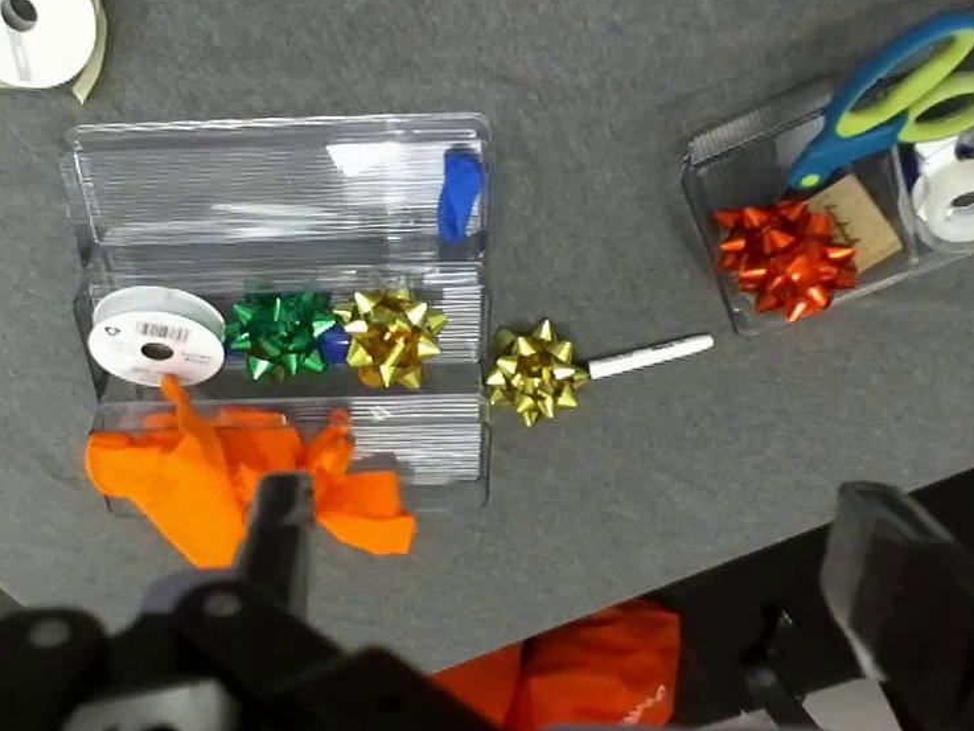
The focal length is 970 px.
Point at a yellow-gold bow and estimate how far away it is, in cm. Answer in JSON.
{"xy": [390, 336], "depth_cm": 58.9}
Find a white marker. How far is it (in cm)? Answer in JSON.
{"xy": [650, 354], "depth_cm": 68.3}
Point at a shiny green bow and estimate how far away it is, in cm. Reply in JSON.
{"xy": [279, 333], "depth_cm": 58.5}
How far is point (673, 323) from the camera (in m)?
0.68
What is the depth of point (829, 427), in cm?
73.3
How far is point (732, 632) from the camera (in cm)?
166.9
